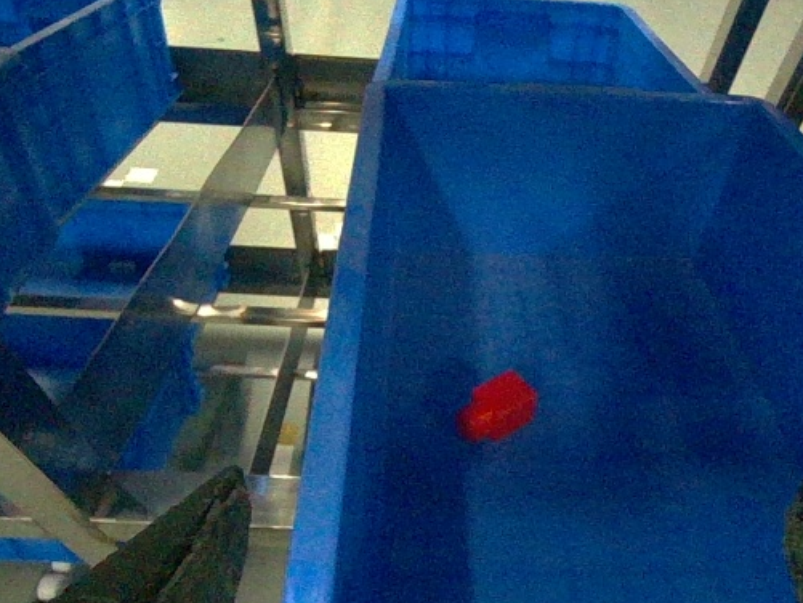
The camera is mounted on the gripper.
| the red block near column 497, row 406 measured width (inches) | 1.7 |
| real length of the red block near column 497, row 406 (inches) | 2.5 |
| the red block near column 497, row 406 z distance from camera (inches) | 18.3 |
